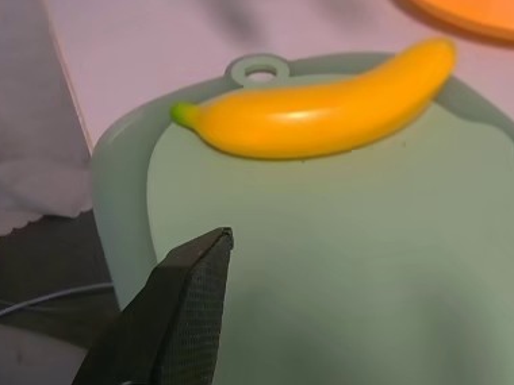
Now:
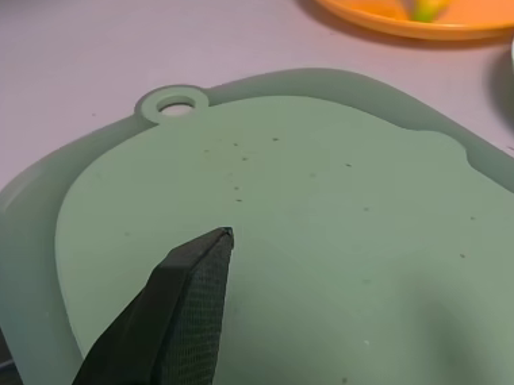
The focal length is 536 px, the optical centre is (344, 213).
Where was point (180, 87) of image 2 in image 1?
[267, 56]
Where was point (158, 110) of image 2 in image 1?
[246, 74]
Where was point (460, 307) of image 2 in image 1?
[480, 280]
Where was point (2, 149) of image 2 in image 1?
[112, 92]
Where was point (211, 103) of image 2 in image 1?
[291, 74]
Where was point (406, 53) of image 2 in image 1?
[478, 49]
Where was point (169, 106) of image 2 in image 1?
[255, 72]
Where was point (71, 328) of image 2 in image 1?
[151, 245]
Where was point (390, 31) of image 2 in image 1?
[465, 26]
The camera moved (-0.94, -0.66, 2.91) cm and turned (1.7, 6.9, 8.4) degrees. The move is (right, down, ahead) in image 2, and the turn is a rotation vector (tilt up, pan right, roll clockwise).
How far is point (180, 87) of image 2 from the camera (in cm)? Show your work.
Same point in image 1: (267, 56)
Lens distortion: small
With the camera's turn undone = (267, 56) rotated by (-1.7, -6.9, -8.4) degrees = (179, 87)
Parallax in x = 179 - 180 = -1 px, too small to triangulate
Depth by eye ≈ 29.5 cm
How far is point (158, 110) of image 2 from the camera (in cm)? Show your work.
Same point in image 1: (246, 74)
Lens distortion: small
With the camera's turn undone = (246, 74) rotated by (-1.7, -6.9, -8.4) degrees = (160, 108)
Parallax in x = 160 - 158 = 2 px, too small to triangulate
Depth by eye ≈ 28.0 cm
